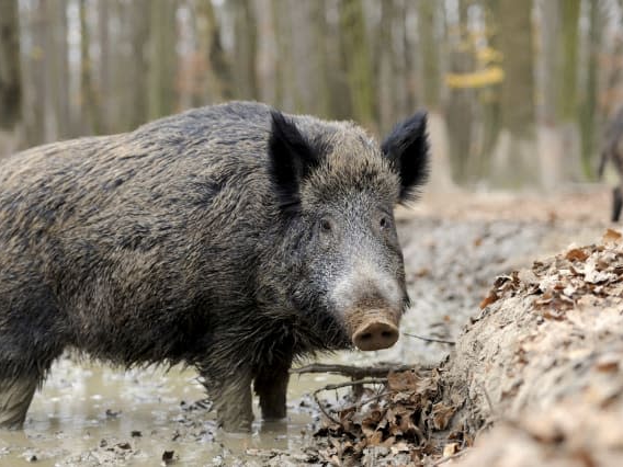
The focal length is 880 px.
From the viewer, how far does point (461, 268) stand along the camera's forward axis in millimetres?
10981

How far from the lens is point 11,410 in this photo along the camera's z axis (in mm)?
6412

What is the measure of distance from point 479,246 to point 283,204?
6028 millimetres

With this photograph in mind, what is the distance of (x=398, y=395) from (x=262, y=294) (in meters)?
1.15

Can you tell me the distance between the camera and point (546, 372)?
3588 millimetres

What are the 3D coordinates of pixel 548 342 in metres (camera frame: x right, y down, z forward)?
(1.04, 0.48, 3.85)

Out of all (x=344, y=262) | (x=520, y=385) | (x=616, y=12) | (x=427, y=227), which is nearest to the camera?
(x=520, y=385)

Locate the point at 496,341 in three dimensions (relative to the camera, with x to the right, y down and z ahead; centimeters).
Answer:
(96, 56, 456)

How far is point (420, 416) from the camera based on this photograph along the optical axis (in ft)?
16.7

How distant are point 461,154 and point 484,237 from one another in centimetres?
2101

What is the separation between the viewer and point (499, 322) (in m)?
4.77

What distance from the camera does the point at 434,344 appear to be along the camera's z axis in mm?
8151

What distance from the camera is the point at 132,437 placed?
5.97m

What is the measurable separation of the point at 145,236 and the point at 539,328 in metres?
3.05

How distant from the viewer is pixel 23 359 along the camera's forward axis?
20.8 feet

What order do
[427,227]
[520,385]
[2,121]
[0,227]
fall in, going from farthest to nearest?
[2,121] > [427,227] > [0,227] > [520,385]

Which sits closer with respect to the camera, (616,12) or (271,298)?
(271,298)

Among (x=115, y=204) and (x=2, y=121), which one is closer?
(x=115, y=204)

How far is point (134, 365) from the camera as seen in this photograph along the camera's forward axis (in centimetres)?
688

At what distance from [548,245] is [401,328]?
223 cm

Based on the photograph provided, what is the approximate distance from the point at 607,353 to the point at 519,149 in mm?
16726

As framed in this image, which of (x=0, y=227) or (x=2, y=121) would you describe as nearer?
(x=0, y=227)

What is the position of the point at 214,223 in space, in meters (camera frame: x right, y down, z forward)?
(-0.67, -0.07, 6.03)
